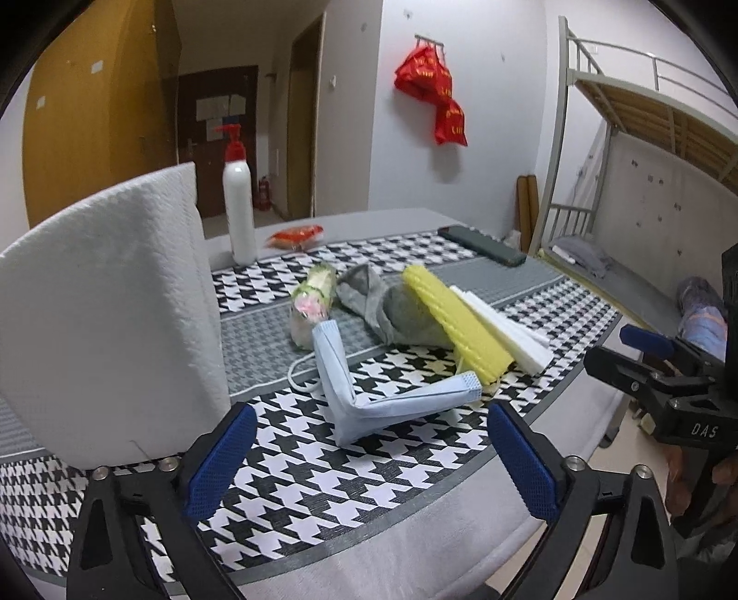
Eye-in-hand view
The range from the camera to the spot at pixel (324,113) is 1.55 m.
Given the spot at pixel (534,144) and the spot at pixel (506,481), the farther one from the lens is the spot at pixel (534,144).
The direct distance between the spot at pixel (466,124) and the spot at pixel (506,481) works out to 1.87 m.
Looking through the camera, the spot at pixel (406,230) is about 0.52 m away.
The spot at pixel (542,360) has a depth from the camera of 0.22 m.
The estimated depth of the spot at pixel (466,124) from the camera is 1.38 m.
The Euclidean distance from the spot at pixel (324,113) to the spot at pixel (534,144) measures 1.70 m.
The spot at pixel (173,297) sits 0.10 m from the camera.
